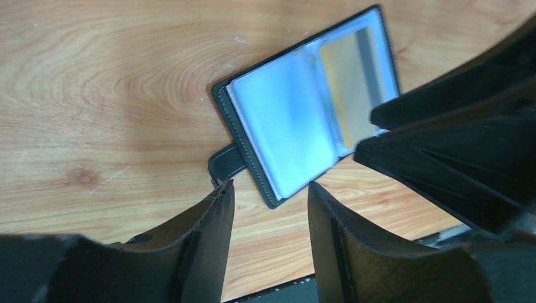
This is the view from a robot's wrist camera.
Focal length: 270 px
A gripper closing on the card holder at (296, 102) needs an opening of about 10.0 cm.
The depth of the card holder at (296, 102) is 19.8 cm.
